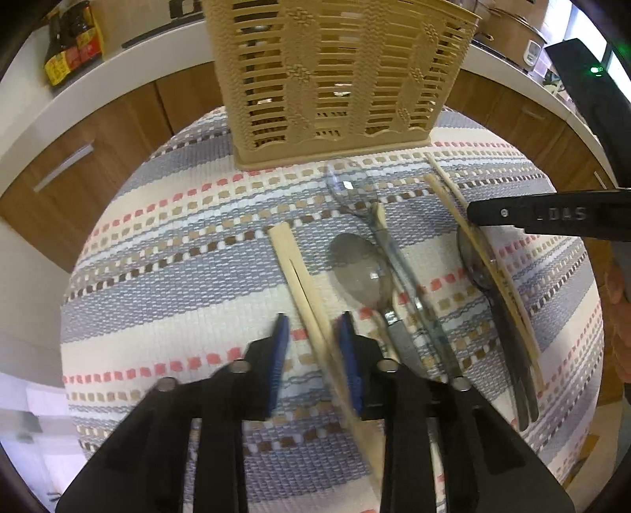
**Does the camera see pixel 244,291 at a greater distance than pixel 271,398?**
yes

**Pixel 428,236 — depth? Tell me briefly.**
Maybe 159 millimeters.

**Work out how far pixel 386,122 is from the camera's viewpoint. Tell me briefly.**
Maybe 165 millimeters.

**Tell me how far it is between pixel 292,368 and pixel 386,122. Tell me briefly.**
Around 188 millimeters, point to point.

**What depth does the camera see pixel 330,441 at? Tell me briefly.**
104 millimeters.

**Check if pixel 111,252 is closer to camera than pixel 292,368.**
no

